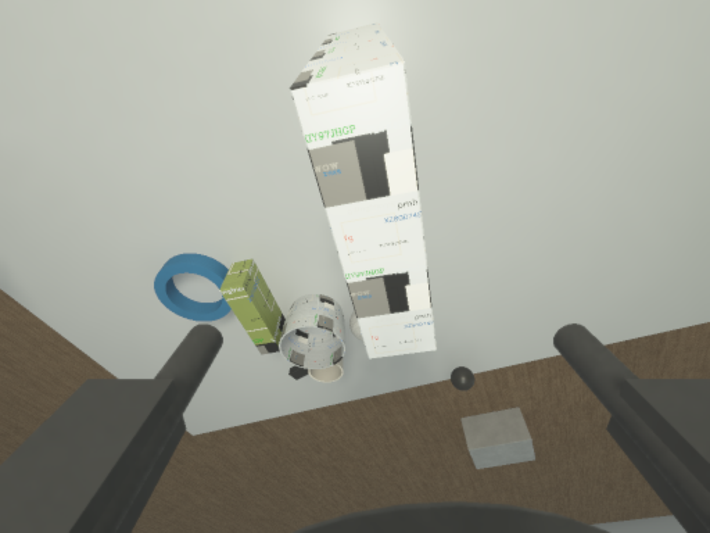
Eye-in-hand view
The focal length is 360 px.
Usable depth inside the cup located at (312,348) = 0.061 m
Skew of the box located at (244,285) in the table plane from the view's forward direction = 15°
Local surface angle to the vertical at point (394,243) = 90°
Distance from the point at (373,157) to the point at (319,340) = 0.437 m
